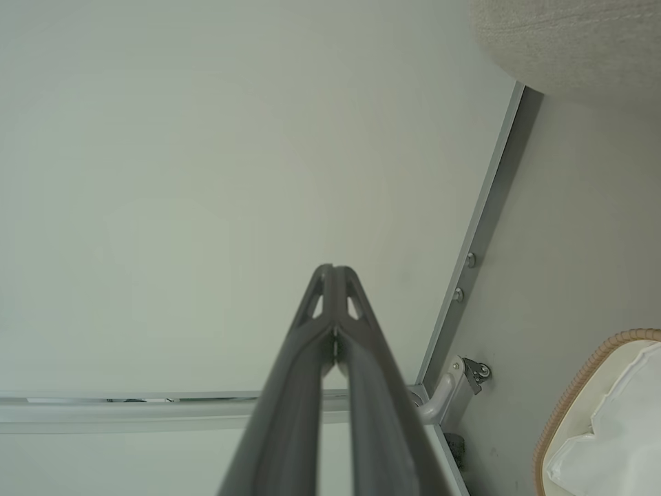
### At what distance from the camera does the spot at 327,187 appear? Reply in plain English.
663 mm.

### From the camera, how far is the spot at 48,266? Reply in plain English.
Approximately 658 mm.

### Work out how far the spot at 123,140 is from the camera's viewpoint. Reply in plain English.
574 mm, roughly.

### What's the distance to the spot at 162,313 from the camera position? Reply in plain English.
It's about 751 mm away.

